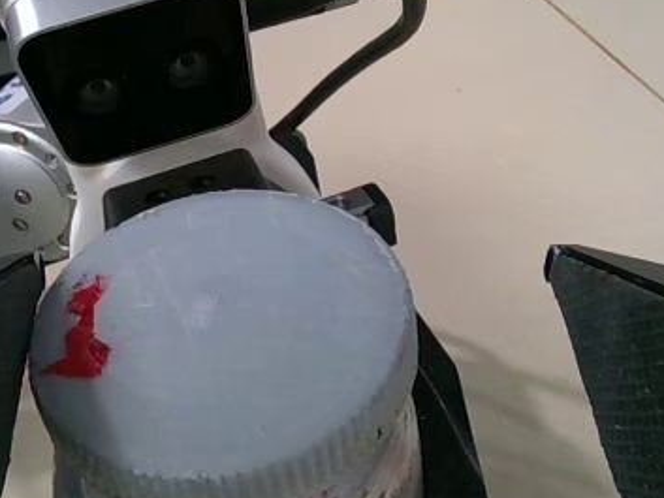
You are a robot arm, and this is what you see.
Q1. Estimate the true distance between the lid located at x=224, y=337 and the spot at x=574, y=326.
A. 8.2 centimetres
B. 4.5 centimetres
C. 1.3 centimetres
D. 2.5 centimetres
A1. B

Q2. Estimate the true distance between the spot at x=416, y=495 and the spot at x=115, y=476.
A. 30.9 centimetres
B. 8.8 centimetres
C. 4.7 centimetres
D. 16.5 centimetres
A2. C

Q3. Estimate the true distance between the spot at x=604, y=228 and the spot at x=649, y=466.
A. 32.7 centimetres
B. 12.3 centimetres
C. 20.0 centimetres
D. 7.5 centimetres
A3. A

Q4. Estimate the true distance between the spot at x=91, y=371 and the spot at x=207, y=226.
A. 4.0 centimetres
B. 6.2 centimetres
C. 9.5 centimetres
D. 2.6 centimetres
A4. D

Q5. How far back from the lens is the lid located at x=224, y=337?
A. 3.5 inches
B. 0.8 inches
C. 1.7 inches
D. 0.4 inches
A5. A

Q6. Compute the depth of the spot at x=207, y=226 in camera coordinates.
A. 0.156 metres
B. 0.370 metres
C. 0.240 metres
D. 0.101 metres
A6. D

